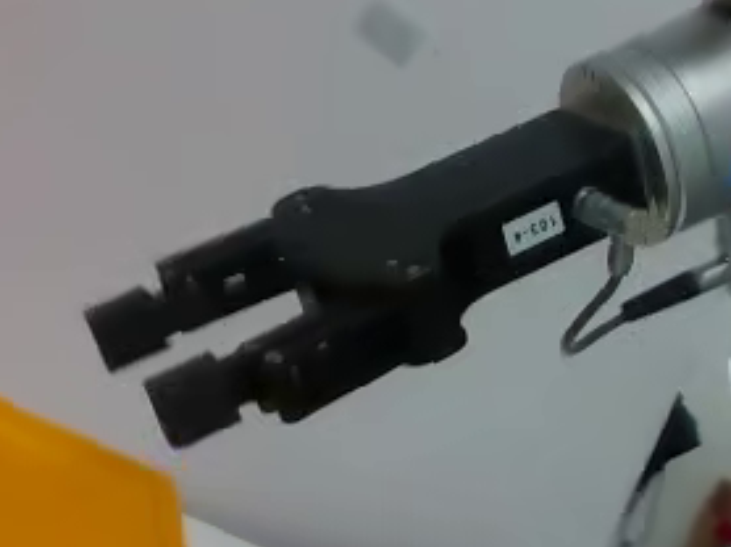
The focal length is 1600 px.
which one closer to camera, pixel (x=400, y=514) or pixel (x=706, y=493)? pixel (x=400, y=514)
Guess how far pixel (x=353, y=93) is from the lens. 802 millimetres
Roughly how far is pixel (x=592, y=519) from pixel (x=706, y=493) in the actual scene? 2142 millimetres
